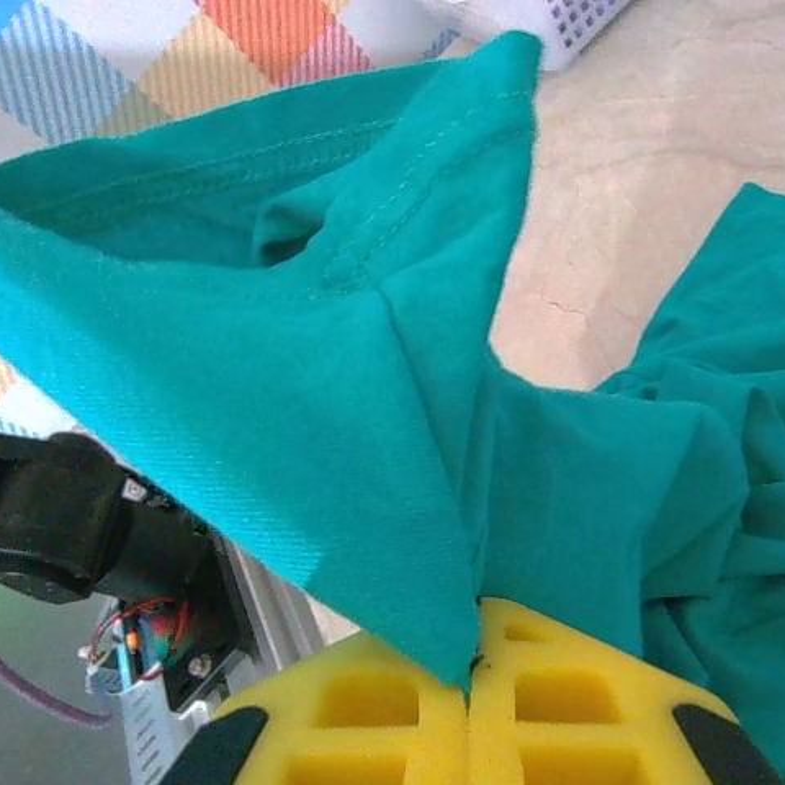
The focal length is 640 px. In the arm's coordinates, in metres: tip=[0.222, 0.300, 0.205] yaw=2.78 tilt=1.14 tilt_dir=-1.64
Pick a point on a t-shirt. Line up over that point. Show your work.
T-shirt: pixel (318, 327)
Going straight down, the gripper lands at: (467, 637)
Error right in the picture ≈ 0.000 m
Error up in the picture ≈ 0.030 m
Picture right, in the arm's axes = (cos(yaw), sin(yaw)) = (cos(2.78), sin(2.78)) = (-0.935, 0.354)
Picture up, in the arm's axes = (-sin(yaw), cos(yaw)) = (-0.354, -0.935)
Move = error right × picture right + error up × picture up = 0.000 × (-0.935, 0.354) + 0.030 × (-0.354, -0.935) = (-0.011, -0.028) m
Target = tip + move = (0.222, 0.300) + (-0.011, -0.028) = (0.211, 0.272) m
Distance to move = √((-0.011)² + (-0.028)²) = 0.030 m
Lined up before the move (within 0.02 m)? 0.030 ≥ 0.02, so no
